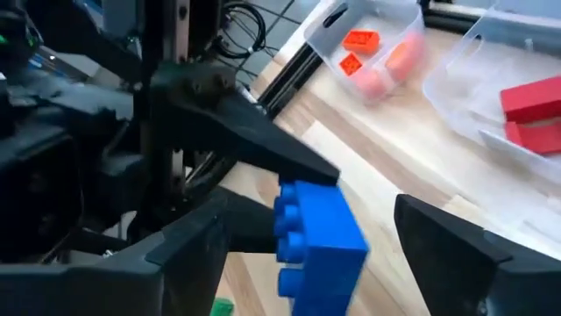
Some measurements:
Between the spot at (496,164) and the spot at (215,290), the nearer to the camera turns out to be the spot at (215,290).
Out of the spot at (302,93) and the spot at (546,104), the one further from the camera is the spot at (302,93).
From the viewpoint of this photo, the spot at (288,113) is 593mm away.
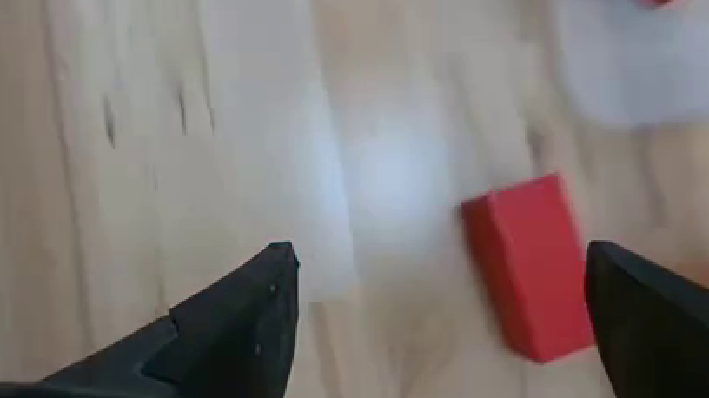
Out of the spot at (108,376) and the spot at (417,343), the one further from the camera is the spot at (417,343).
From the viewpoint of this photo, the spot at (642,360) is 83mm away.
